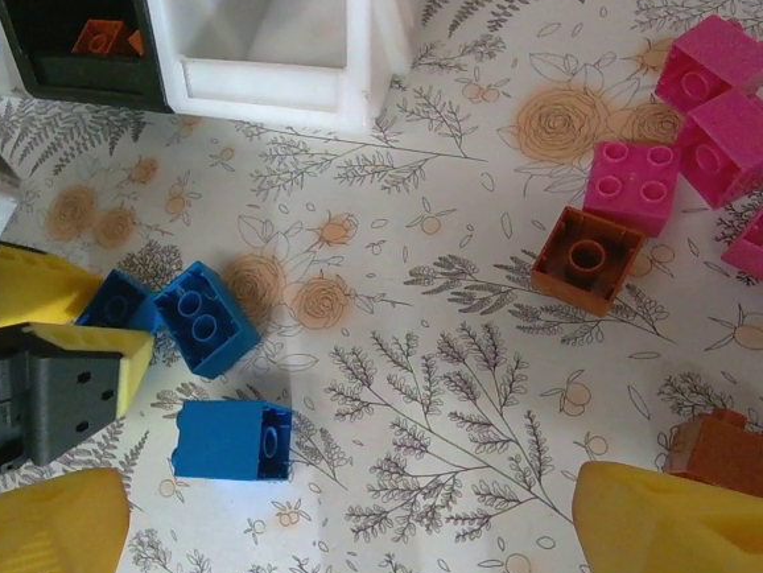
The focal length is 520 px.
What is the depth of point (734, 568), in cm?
5.8
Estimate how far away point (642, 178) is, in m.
0.204
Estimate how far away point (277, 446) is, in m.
0.227
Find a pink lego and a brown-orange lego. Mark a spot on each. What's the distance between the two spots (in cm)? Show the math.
Pink lego: at (632, 182), depth: about 20.4 cm
Brown-orange lego: at (582, 266), depth: about 20.7 cm
Offset across the image: about 3.8 cm
Depth offset = 20.7 - 20.4 = 0.3 cm
Straight-line distance = sqrt(offset across the image^2 + depth offset^2) = sqrt(3.8^2 + 0.3^2) = 3.8 cm
